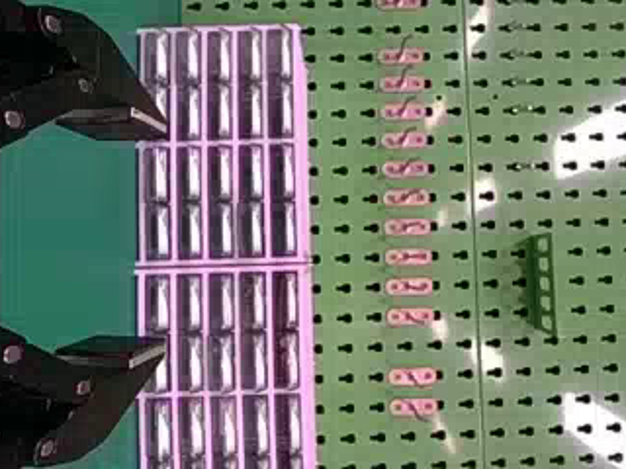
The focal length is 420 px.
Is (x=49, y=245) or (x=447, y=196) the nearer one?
(x=49, y=245)

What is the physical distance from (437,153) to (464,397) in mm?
413

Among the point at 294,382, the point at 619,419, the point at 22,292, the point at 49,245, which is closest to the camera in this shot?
the point at 22,292

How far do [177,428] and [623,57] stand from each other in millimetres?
930

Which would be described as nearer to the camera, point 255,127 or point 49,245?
point 49,245

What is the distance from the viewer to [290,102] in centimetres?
56.9

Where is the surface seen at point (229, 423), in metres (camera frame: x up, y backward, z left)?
(-0.246, -0.556, 0.107)

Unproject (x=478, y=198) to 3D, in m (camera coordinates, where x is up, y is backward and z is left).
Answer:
(0.062, -0.698, -0.281)

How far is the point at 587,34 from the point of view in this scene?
27.66 inches

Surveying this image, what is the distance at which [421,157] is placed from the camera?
27.96 inches

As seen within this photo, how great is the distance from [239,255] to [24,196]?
246mm

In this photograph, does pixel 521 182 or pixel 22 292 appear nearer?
pixel 22 292

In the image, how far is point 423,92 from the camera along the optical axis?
717mm

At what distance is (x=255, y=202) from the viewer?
569mm

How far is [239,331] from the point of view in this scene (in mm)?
555

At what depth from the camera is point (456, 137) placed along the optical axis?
2.337 ft

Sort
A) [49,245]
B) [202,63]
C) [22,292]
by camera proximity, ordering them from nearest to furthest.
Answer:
[22,292] < [49,245] < [202,63]

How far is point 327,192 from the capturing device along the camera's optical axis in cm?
71.8

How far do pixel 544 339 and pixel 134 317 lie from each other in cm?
63.6

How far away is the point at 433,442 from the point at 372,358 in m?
0.17

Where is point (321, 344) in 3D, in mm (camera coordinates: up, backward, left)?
(-184, -702, -15)

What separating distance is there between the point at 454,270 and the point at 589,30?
1.654 feet

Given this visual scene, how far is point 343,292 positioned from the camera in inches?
28.10
